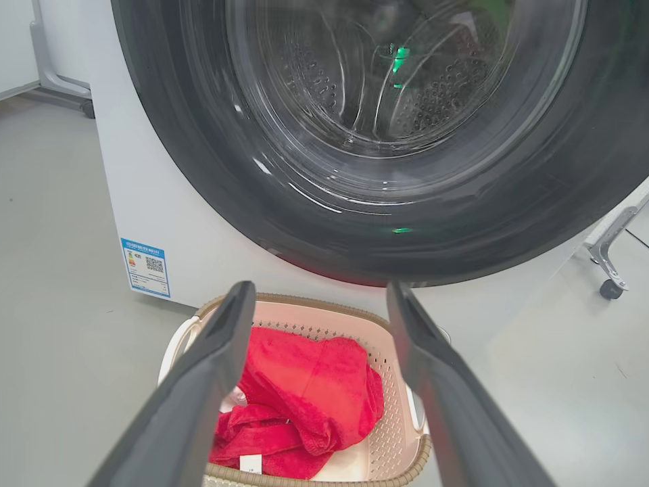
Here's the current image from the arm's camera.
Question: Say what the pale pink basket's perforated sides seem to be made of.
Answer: They seem to be made of plastic.

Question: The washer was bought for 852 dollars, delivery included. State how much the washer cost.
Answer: The washer cost 852 dollars.

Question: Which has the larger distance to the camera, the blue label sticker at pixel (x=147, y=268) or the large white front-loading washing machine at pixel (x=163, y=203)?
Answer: blue label sticker

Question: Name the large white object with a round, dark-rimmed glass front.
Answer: A washing machine

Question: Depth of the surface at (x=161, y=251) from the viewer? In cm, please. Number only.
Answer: 47.5

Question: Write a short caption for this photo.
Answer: A gripper reaches toward a basket of red fabric in front of a washing machine.

